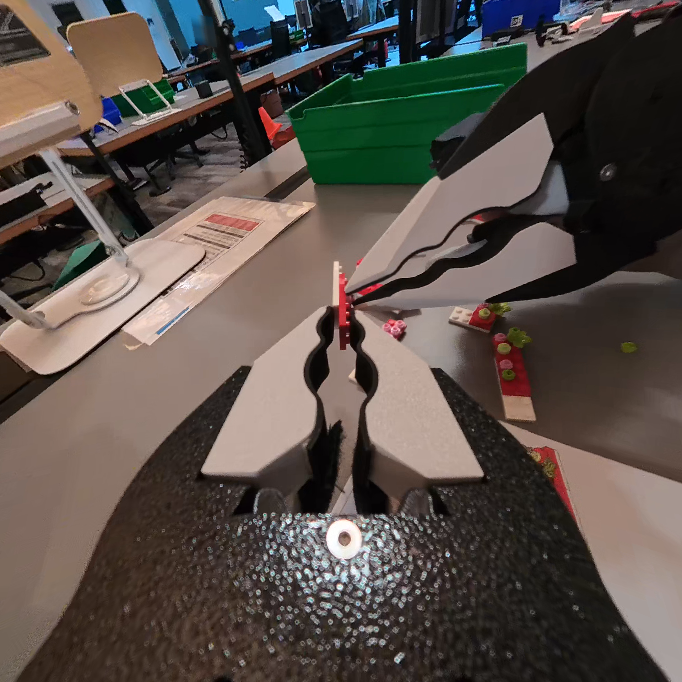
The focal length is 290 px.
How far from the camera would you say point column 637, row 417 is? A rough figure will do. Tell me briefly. 17 centimetres, roughly.
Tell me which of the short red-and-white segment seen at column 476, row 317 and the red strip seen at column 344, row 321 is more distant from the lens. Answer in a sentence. That would be the short red-and-white segment.
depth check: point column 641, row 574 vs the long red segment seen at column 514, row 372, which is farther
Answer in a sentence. It would be the long red segment seen at column 514, row 372.
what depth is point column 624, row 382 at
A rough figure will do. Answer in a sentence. It's about 18 centimetres away.
